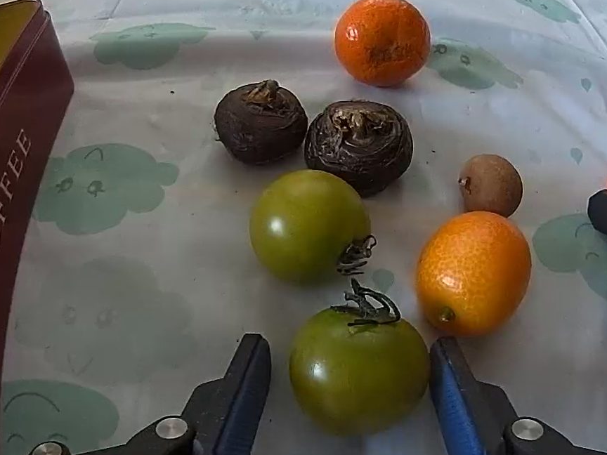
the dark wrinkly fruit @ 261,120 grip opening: 33 millimeters
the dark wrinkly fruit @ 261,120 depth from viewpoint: 149 millimeters
